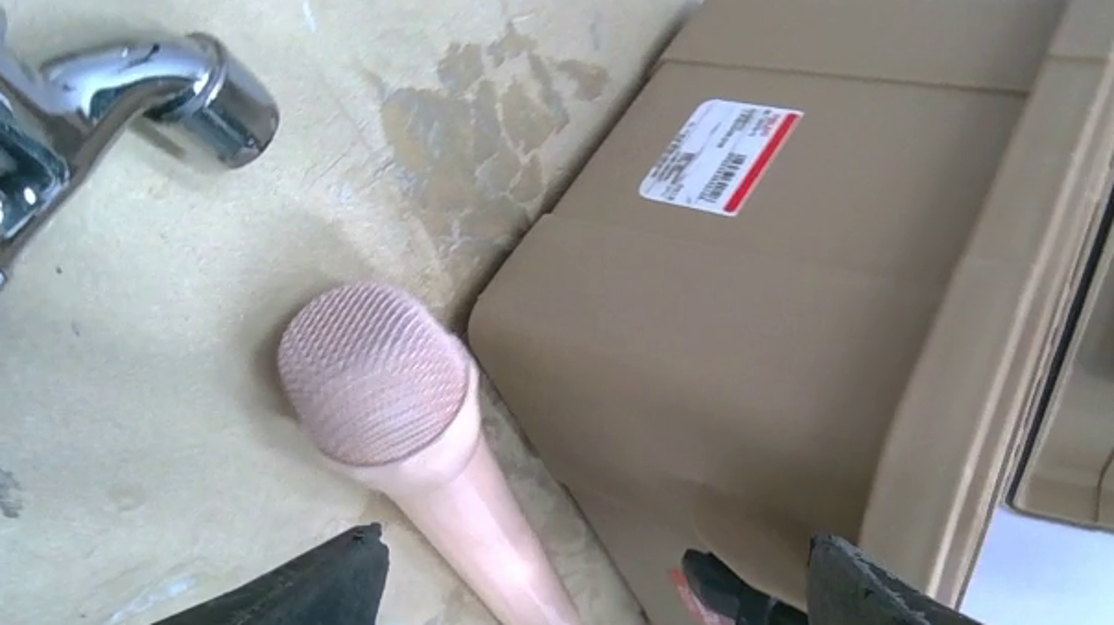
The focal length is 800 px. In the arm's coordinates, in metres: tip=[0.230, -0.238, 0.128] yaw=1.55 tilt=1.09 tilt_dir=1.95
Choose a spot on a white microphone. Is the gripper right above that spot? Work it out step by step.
White microphone: at (380, 375)
Where the gripper would land: (198, 403)
Gap right in the picture ~ 0.026 m
Gap up in the picture ~ 0.007 m
Picture right, in the arm's axes = (cos(yaw), sin(yaw)) = (cos(1.55), sin(1.55)) = (0.021, 1.000)
Picture up, in the arm's axes = (-sin(yaw), cos(yaw)) = (-1.000, 0.021)
Move = gap right * picture right + gap up * picture up = 0.026 * (0.021, 1.000) + 0.007 * (-1.000, 0.021) = (-0.006, 0.026) m
New position = tip + move = (0.230, -0.238) + (-0.006, 0.026) = (0.224, -0.212) m
Length of the move = sqrt((-0.006)**2 + 0.026**2) = 0.027 m
Lined up (within 0.02 m)? 0.027 >= 0.02, so no
